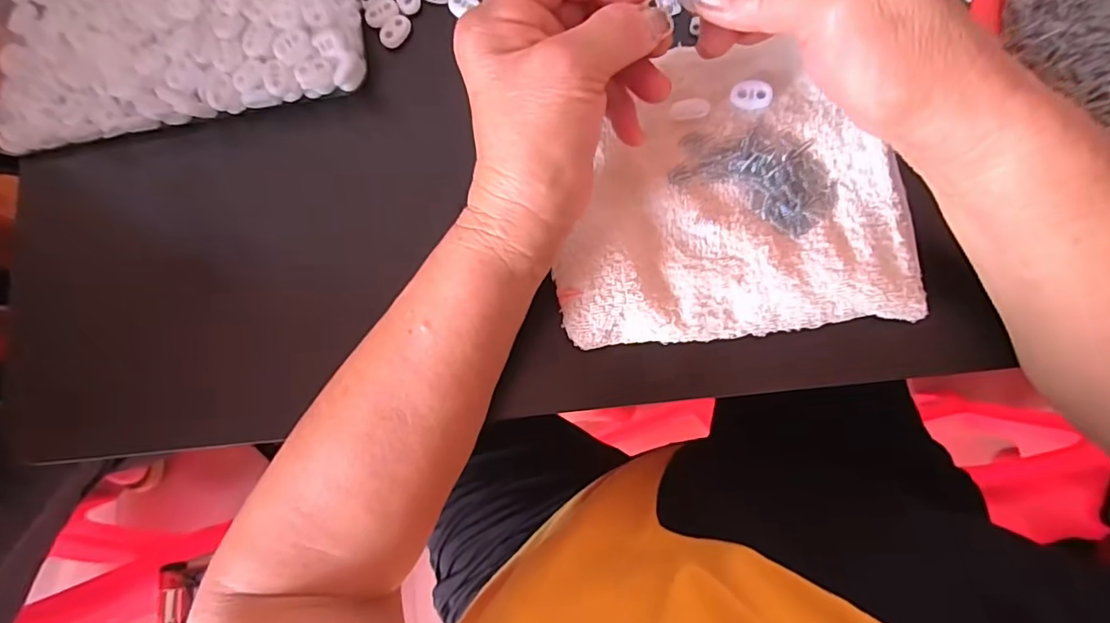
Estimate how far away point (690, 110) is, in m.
0.296
